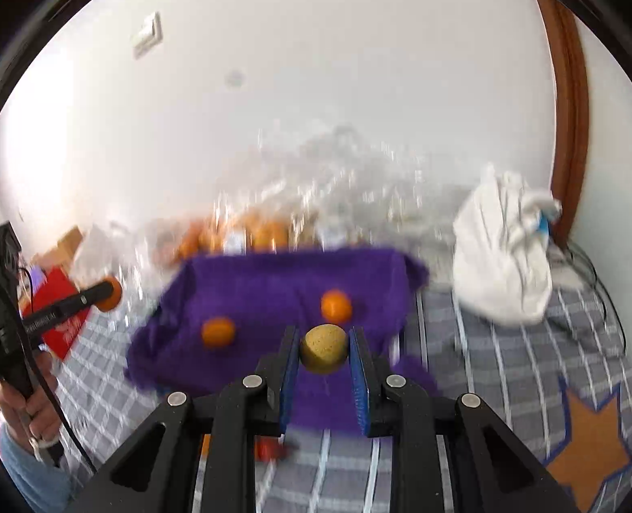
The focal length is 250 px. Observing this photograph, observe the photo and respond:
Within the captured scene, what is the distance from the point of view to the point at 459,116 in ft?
1.061

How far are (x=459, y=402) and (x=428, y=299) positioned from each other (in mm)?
228

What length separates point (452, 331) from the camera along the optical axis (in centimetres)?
22.3

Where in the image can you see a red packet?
[64, 319]

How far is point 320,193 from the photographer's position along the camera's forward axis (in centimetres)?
39.4

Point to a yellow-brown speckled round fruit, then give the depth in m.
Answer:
(323, 348), 0.104 m

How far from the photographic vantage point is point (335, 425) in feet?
0.550

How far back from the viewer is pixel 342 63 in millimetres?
313

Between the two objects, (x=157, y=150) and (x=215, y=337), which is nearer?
(x=215, y=337)

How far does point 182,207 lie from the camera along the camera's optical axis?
0.530 metres

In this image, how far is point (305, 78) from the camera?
1.108ft

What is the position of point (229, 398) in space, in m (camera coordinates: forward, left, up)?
(0.064, 0.027, -0.043)

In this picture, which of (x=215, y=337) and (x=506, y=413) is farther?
(x=215, y=337)

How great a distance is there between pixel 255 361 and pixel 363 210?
0.263 m

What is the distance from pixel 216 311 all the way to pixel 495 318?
343mm

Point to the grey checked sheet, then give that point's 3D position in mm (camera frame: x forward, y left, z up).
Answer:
(501, 380), at (165, -175, -115)

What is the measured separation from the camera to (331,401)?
0.639ft

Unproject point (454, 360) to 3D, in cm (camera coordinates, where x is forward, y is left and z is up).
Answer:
(19.7, -13.3, -9.8)

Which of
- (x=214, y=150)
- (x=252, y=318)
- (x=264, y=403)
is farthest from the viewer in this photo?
(x=214, y=150)

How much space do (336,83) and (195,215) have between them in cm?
41.1
